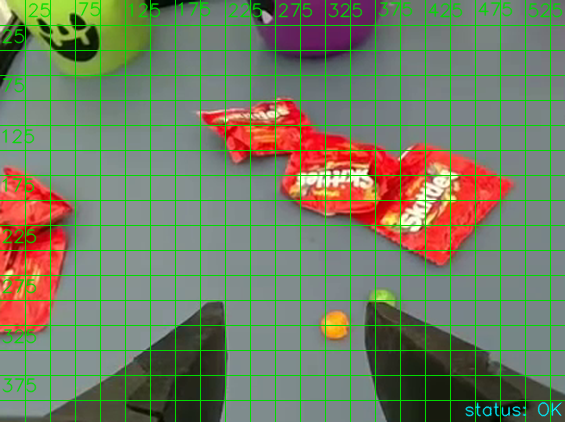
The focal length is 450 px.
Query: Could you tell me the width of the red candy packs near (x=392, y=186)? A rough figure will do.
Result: 6 centimeters.
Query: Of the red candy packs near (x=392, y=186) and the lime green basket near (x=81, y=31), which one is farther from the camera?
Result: The lime green basket.
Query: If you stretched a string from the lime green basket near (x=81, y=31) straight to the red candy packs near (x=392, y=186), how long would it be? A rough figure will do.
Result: 33 centimeters.
